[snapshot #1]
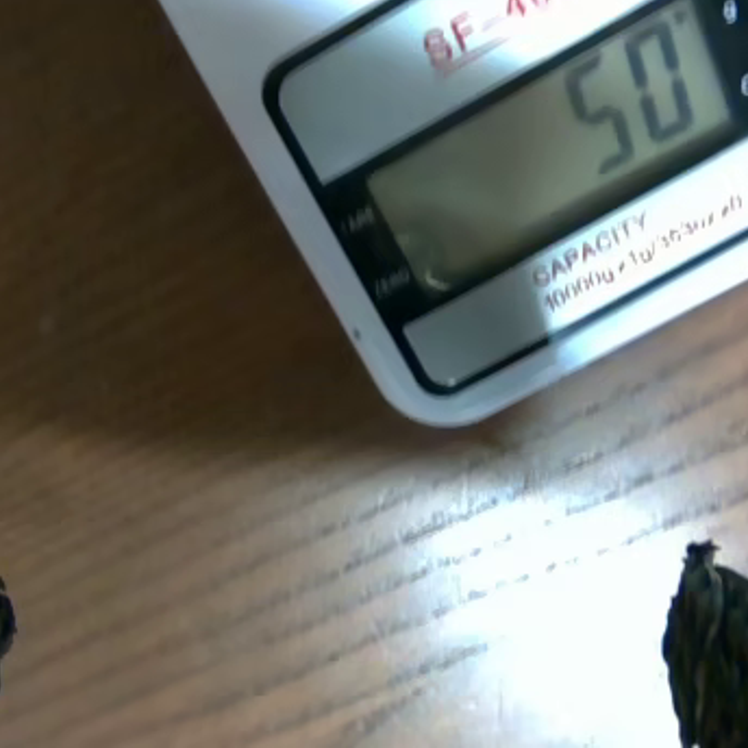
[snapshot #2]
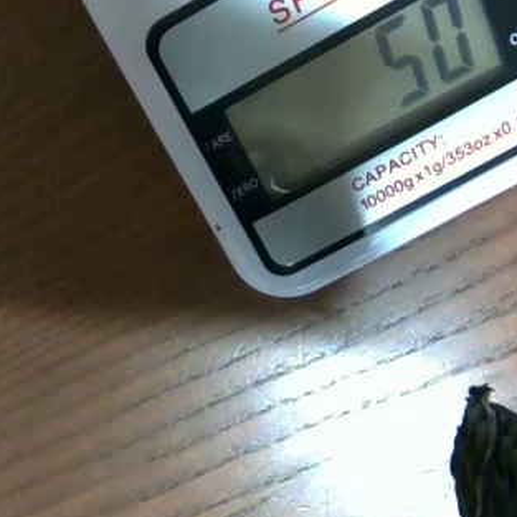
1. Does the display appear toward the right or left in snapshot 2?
Right.
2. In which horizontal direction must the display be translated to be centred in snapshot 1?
Left.
